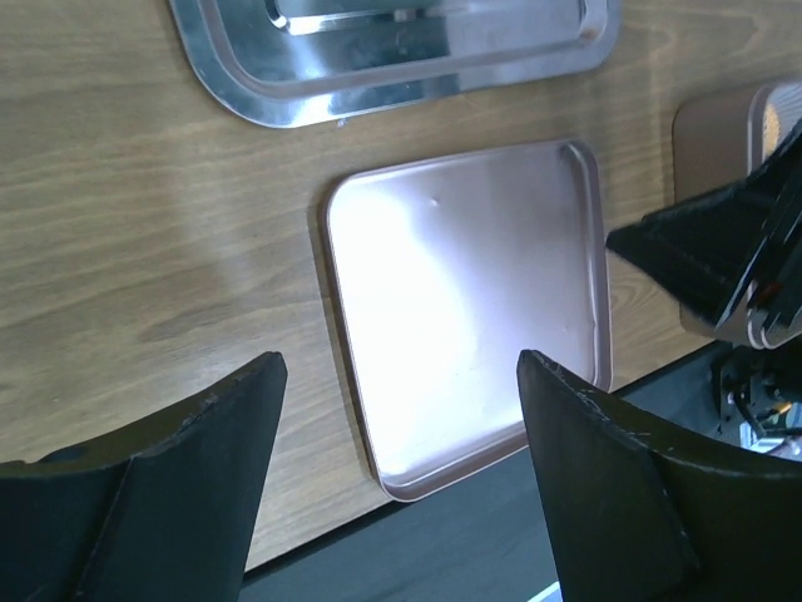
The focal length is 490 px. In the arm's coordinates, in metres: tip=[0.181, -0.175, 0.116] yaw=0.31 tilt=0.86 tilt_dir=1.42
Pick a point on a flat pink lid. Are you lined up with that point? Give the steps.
Flat pink lid: pixel (476, 289)
Spot straight below the gripper: (299, 314)
Gap right in the picture ≈ 0.108 m
Gap up in the picture ≈ 0.007 m
Picture right, in the arm's axes = (cos(yaw), sin(yaw)) = (cos(0.31), sin(0.31)) = (0.952, 0.305)
Picture up, in the arm's axes = (-sin(yaw), cos(yaw)) = (-0.305, 0.952)
Move = gap right * picture right + gap up * picture up = 0.108 * (0.952, 0.305) + 0.007 * (-0.305, 0.952) = (0.101, 0.040) m
Target = tip + move = (0.181, -0.175) + (0.101, 0.040) = (0.282, -0.135) m
Length of the move = sqrt(0.101^2 + 0.040^2) = 0.109 m
Lined up (within 0.02 m)? 0.109 >= 0.02, so no
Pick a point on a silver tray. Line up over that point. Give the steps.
Silver tray: pixel (376, 88)
Spot straight below the gripper: (299, 314)
Gap right in the picture ≈ 0.039 m
Gap up in the picture ≈ 0.111 m
Picture right, in the arm's axes = (cos(yaw), sin(yaw)) = (cos(0.31), sin(0.31)) = (0.952, 0.305)
Picture up, in the arm's axes = (-sin(yaw), cos(yaw)) = (-0.305, 0.952)
Move = gap right * picture right + gap up * picture up = 0.039 * (0.952, 0.305) + 0.111 * (-0.305, 0.952) = (0.003, 0.118) m
Target = tip + move = (0.181, -0.175) + (0.003, 0.118) = (0.184, -0.057) m
Length of the move = sqrt(0.003^2 + 0.118^2) = 0.118 m
Already lined up (within 0.02 m)? 0.118 >= 0.02, so no
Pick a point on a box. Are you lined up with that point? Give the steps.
Box: pixel (721, 126)
Spot straight below the gripper: (299, 314)
Gap right in the picture ≈ 0.277 m
Gap up in the picture ≈ 0.112 m
Picture right, in the arm's axes = (cos(yaw), sin(yaw)) = (cos(0.31), sin(0.31)) = (0.952, 0.305)
Picture up, in the arm's axes = (-sin(yaw), cos(yaw)) = (-0.305, 0.952)
Move = gap right * picture right + gap up * picture up = 0.277 * (0.952, 0.305) + 0.112 * (-0.305, 0.952) = (0.230, 0.191) m
Target = tip + move = (0.181, -0.175) + (0.230, 0.191) = (0.411, 0.016) m
Length of the move = sqrt(0.230^2 + 0.191^2) = 0.299 m
Lined up (within 0.02 m)? 0.299 >= 0.02, so no
